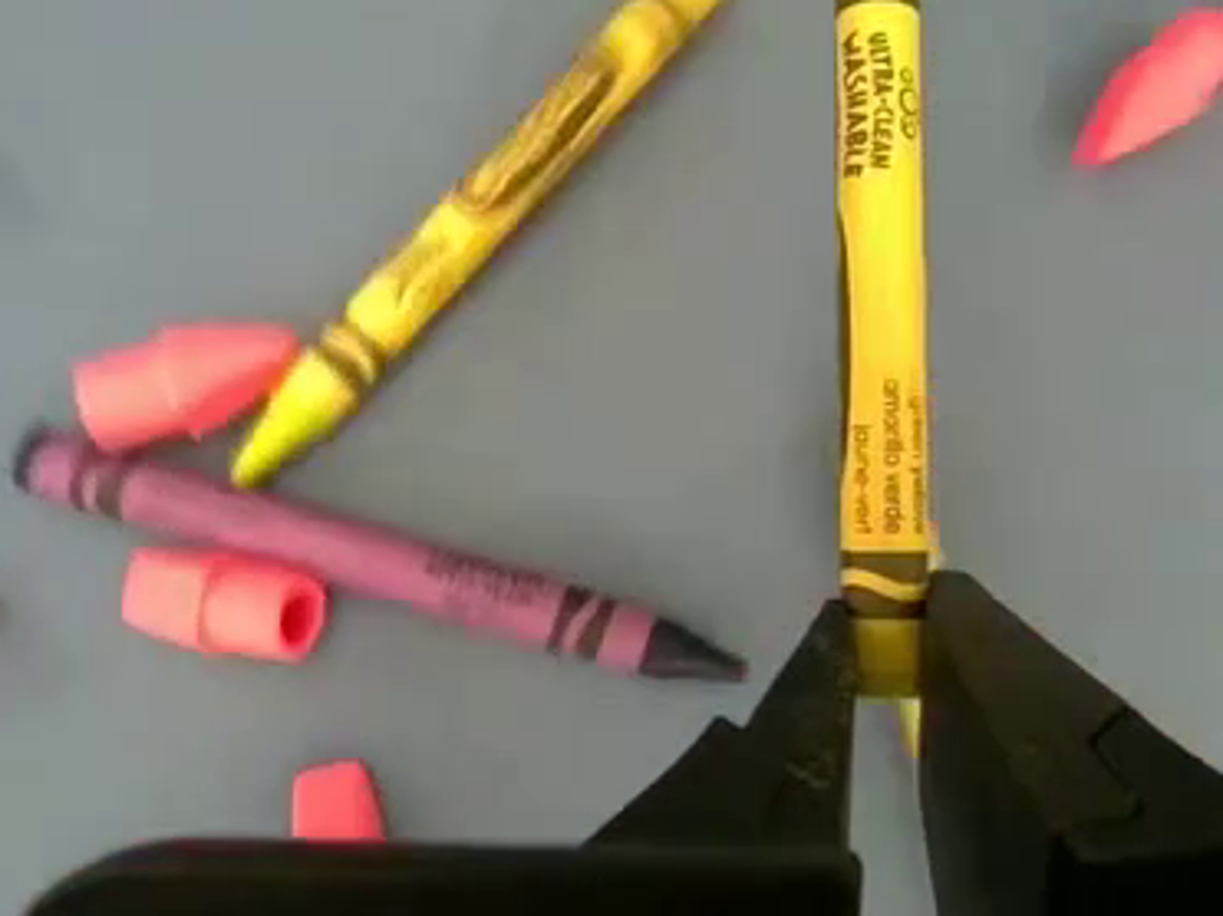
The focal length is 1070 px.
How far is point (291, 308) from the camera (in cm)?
13.9
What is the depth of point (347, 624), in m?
0.135
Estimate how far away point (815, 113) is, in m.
0.148
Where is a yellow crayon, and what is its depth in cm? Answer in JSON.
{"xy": [875, 229], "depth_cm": 10.4}
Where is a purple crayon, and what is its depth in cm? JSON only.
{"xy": [364, 548], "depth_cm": 12.9}
